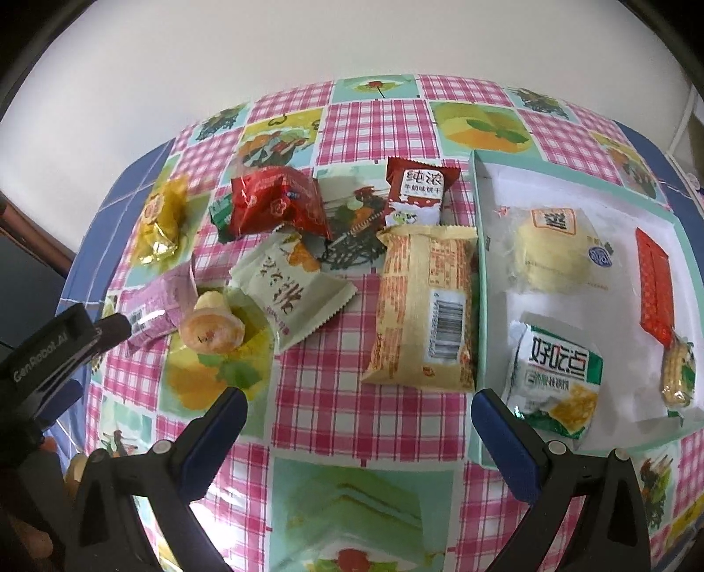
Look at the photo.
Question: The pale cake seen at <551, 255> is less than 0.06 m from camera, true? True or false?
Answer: false

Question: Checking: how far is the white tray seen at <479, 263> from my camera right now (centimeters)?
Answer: about 15.4 cm

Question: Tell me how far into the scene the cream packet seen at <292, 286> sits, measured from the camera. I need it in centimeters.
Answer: about 17.3 cm

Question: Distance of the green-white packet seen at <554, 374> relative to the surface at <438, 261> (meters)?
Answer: about 0.093 m

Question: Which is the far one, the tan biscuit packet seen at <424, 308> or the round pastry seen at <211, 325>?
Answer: the round pastry

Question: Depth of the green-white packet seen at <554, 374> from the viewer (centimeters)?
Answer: about 11.6 cm

